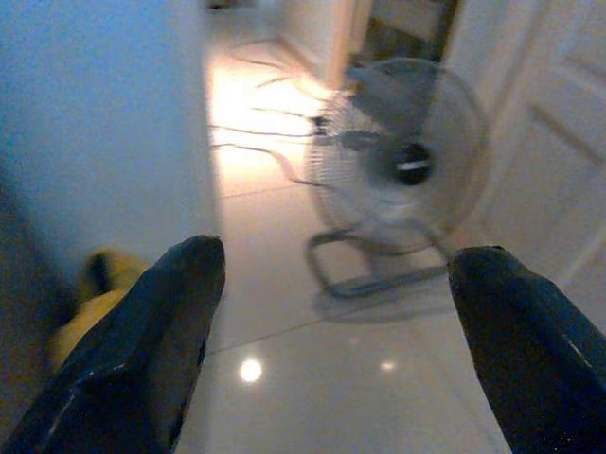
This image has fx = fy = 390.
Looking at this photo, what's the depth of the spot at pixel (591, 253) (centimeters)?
68.3 cm.
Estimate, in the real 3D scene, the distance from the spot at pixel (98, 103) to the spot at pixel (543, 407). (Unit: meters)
0.648 m.
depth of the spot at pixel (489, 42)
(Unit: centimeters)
95.3 cm.
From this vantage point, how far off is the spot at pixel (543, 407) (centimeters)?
6.5 cm.
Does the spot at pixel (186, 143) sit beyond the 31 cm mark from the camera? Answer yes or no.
Yes.
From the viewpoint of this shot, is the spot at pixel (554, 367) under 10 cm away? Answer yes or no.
Yes.
